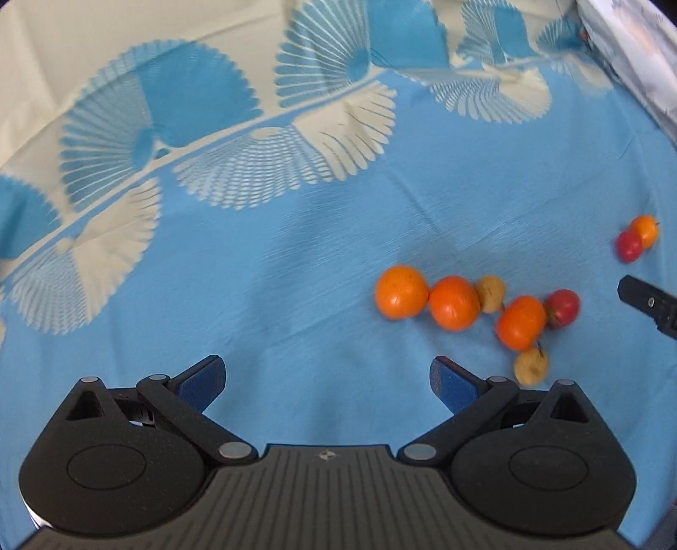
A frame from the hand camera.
- How far does the surface at (411, 138) sit from the surface at (260, 143)?
- roughly 0.155 meters
- How far does the surface at (296, 198) sit from the surface at (440, 302)?
- roughly 0.147 meters
- How far does the surface at (374, 315) sit from the surface at (446, 144)?
- roughly 0.195 meters
- Looking at this photo, what's the depth of the surface at (374, 315)?
- roughly 0.215 meters
